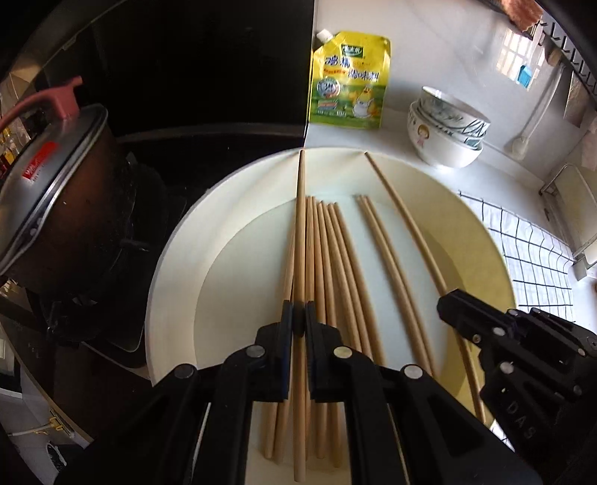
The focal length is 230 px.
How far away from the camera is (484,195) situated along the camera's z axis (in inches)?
11.83

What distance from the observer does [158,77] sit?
0.23 metres

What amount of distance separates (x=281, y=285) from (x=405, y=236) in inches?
5.20

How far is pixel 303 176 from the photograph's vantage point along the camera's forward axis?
175 millimetres

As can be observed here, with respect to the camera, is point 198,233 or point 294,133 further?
point 294,133

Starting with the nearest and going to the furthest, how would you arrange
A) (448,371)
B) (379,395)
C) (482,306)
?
(379,395) < (482,306) < (448,371)

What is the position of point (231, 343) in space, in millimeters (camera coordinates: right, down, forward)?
(-51, 72, 161)

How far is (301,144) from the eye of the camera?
0.31m

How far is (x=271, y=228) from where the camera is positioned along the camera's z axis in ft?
0.69

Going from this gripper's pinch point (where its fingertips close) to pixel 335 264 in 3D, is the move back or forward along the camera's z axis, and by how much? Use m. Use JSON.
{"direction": "forward", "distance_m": 0.060}

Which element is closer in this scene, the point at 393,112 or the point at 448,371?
the point at 448,371

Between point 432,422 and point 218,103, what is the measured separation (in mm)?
399

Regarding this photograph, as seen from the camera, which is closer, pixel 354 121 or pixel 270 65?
pixel 270 65

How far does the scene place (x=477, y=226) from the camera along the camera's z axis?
0.17m

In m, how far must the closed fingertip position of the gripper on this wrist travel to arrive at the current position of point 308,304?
0.02

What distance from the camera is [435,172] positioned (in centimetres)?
30.9

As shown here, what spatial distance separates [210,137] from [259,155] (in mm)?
102

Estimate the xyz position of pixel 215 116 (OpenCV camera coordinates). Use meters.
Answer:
(-0.132, -0.216, 0.305)

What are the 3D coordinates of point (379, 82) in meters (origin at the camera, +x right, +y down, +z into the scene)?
(0.130, -0.268, 0.276)

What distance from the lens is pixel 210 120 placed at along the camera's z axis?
0.31 metres

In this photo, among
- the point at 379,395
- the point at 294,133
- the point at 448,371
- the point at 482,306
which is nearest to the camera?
the point at 379,395

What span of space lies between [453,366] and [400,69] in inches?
16.31

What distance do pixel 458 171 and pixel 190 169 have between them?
17.26 inches

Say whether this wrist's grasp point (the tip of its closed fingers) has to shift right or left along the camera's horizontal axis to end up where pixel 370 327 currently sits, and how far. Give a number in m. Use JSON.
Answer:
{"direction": "right", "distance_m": 0.058}

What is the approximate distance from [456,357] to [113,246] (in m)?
0.32

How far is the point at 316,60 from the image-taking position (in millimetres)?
257

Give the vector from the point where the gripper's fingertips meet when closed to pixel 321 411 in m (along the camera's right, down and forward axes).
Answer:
(0.017, 0.081, 0.004)
